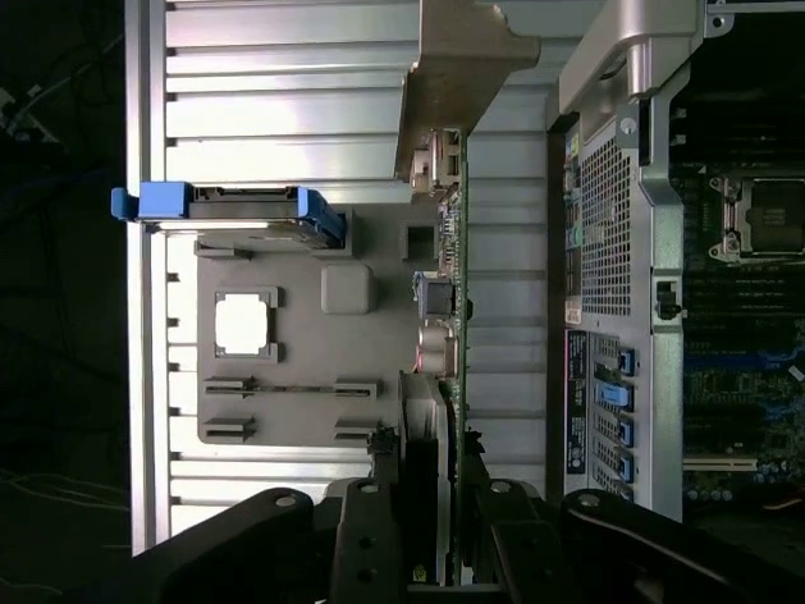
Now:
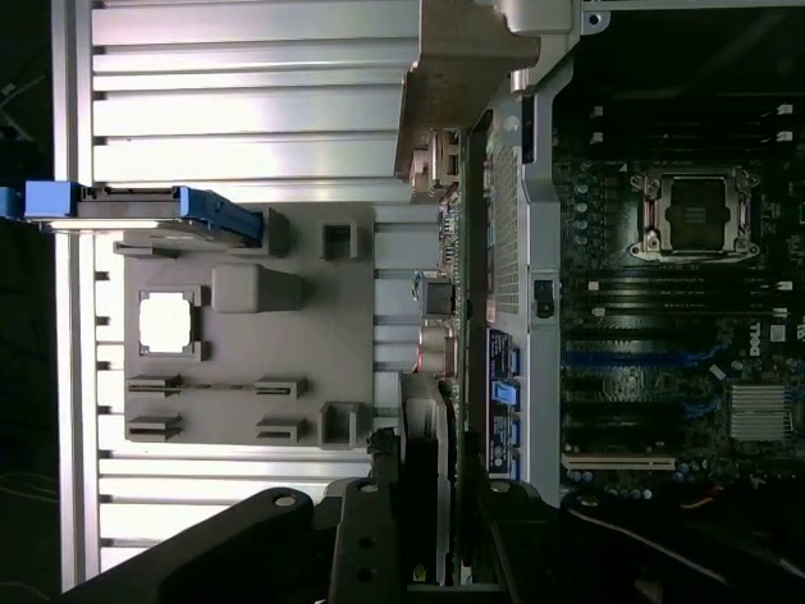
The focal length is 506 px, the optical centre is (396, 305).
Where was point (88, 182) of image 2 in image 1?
[161, 183]
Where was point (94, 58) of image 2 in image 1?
[167, 59]
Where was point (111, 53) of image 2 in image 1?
[182, 54]
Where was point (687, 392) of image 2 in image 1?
[765, 393]
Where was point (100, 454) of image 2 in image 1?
[171, 456]
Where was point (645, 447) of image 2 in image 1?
[725, 448]
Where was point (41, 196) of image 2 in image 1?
[154, 197]
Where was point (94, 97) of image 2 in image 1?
[166, 99]
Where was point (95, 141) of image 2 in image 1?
[167, 142]
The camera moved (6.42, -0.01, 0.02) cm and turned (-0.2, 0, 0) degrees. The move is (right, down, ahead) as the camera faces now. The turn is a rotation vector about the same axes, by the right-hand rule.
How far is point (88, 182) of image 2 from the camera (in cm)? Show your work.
Same point in image 1: (161, 183)
Lens distortion: small
With the camera's turn undone = (161, 183) rotated by (0.2, 0, 0) degrees = (161, 181)
Parallax in x = 161 − 88 = 73 px
Pixels from centre = 161 − 396 = -235 px
Depth = (focal length × move right − pixels from centre × move ahead) / parallax = (506 × 6.42 − (-235) × 0.02) / 73 = (3248.52 − (-4.7)) / 73 = 3253.22 / 73 = 44.6 cm
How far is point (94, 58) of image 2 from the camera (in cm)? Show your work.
Same point in image 1: (167, 59)
Lens distortion: small
With the camera's turn undone = (167, 59) rotated by (0.2, 0, 0) degrees = (167, 57)
Parallax in x = 167 − 94 = 73 px
Pixels from centre = 167 − 396 = -229 px
Depth = (focal length × move right − pixels from centre × move ahead) / parallax = (506 × 6.42 − (-229) × 0.02) / 73 = (3248.52 − (-4.58)) / 73 = 3253.1 / 73 = 44.6 cm
